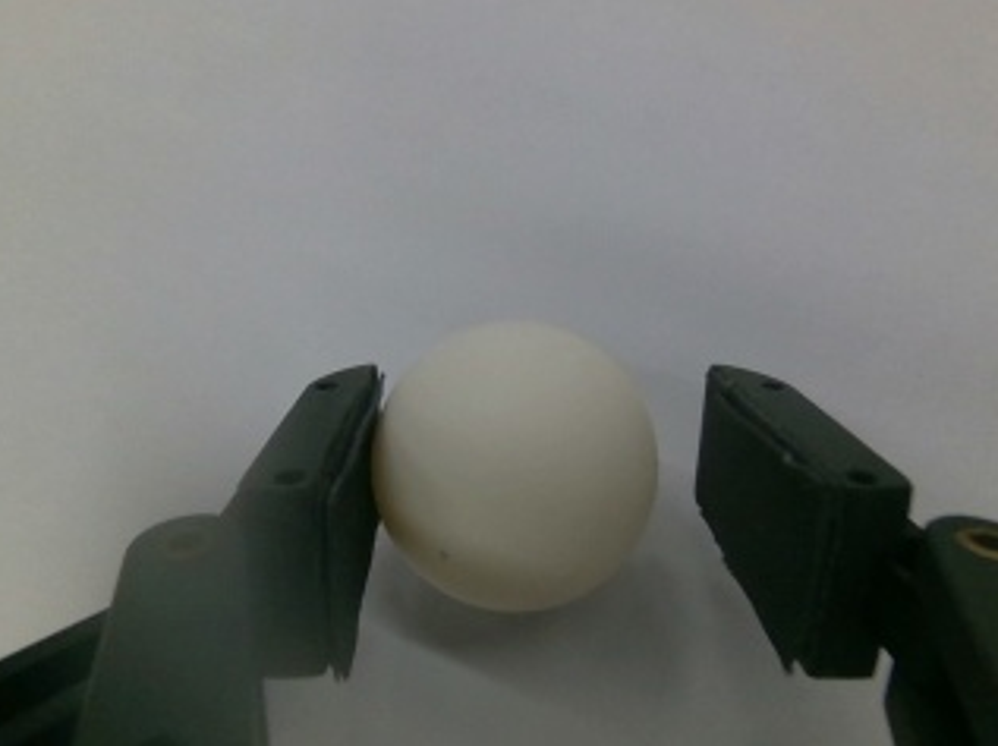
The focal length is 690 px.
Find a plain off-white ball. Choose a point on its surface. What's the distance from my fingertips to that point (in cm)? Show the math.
Where the fingertips would meet: pixel (534, 413), depth ≈ 11.2 cm
Plain off-white ball: pixel (517, 445), depth ≈ 7.6 cm
Forward = object depth − fingertip depth = 7.6 − 11.2 = -3.6 cm
Right of the fingertips ≈ -0.5 cm
Down from the fingertips ≈ 0.1 cm
Total distance = √(forward² + right² + down²) = √((-3.6)² + (-0.5)² + 0.1²) = 3.6 cm
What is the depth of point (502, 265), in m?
0.146
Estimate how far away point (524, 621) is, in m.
0.106
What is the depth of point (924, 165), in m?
0.160
